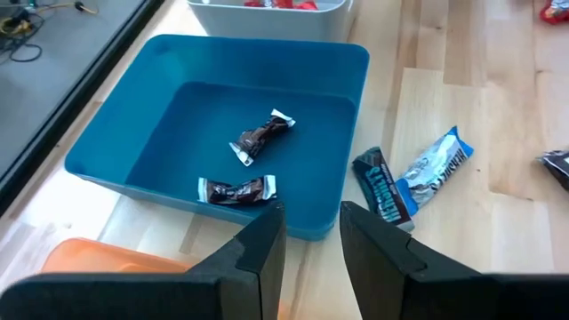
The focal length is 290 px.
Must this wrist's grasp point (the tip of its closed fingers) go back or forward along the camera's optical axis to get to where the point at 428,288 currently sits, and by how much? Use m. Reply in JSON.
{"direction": "back", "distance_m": 0.059}

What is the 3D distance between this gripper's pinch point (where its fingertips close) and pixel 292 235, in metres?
0.144

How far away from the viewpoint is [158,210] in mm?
298

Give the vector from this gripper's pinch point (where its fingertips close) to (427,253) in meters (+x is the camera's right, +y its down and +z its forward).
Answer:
(0.022, 0.002, -0.044)

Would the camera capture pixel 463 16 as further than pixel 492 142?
Yes

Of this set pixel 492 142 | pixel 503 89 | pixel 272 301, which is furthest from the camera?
pixel 503 89

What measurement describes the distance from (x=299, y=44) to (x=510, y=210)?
0.243 m

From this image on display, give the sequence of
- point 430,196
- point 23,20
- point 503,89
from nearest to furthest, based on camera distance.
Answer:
point 430,196, point 503,89, point 23,20

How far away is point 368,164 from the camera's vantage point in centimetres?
26.9

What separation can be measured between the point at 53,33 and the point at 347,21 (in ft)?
8.842

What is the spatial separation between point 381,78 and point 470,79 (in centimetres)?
9.4

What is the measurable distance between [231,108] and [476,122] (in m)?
0.267

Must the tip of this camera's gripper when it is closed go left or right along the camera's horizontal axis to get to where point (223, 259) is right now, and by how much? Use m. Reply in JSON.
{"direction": "left", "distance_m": 0.024}

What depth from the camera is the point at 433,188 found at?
0.250 meters

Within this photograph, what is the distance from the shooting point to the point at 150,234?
28.7 centimetres

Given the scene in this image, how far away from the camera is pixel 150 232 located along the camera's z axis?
11.32 inches

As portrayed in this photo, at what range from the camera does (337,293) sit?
234mm

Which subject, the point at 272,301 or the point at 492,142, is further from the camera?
the point at 492,142

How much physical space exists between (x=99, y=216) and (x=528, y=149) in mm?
434

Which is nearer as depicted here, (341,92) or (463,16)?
(341,92)

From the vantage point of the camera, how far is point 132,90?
12.51 inches

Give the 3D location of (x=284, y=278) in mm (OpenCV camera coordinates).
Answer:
(-2, 99, 246)

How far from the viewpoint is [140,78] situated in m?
0.324

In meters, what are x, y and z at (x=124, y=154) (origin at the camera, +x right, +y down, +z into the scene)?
(-0.180, -0.010, 0.318)

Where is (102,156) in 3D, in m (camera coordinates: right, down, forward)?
(-0.189, -0.007, 0.293)

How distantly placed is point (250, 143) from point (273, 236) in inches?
8.93

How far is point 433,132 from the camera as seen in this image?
29.1 cm
